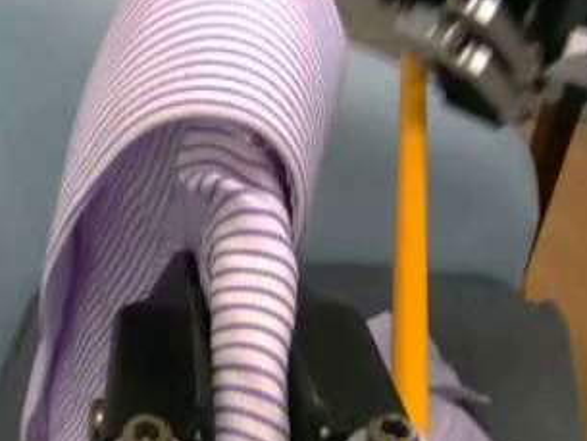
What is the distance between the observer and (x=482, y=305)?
0.735 m

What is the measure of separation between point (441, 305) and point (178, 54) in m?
0.625

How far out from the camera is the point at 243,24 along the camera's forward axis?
0.138 meters

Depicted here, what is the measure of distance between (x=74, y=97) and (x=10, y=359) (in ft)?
0.800

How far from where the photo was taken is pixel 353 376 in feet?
0.365

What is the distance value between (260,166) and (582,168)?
1535 mm

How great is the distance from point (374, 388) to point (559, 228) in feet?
4.668

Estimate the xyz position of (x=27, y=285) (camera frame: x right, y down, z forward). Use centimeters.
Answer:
(-31.8, 5.7, 71.0)

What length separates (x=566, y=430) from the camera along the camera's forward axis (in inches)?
26.91

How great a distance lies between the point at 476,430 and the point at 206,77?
0.506m

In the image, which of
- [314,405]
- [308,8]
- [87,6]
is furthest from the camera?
[87,6]

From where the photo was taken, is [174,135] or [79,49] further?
[79,49]

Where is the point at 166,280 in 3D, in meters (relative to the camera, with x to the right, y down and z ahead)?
(-0.027, 0.009, 0.131)

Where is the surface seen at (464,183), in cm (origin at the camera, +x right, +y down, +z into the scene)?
(16.9, -2.6, 69.0)

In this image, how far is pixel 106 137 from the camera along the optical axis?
0.424ft

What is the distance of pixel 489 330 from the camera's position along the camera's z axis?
0.721m

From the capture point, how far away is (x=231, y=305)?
11.9 centimetres

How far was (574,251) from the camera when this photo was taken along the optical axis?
4.592ft

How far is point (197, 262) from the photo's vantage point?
0.136 metres

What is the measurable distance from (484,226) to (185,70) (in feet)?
2.045

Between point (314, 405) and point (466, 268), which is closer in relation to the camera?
point (314, 405)

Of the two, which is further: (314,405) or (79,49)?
(79,49)

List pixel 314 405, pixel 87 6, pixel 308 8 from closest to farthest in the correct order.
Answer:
pixel 314 405 < pixel 308 8 < pixel 87 6
